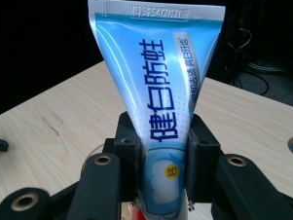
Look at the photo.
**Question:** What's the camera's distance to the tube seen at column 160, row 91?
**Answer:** around 8.6 centimetres

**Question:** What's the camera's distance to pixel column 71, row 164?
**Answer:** around 36.5 centimetres

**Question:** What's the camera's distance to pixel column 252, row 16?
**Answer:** around 160.0 centimetres

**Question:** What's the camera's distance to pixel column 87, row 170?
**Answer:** around 6.3 centimetres

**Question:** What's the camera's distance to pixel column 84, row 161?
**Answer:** around 36.6 centimetres

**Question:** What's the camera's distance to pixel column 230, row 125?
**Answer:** around 38.6 centimetres

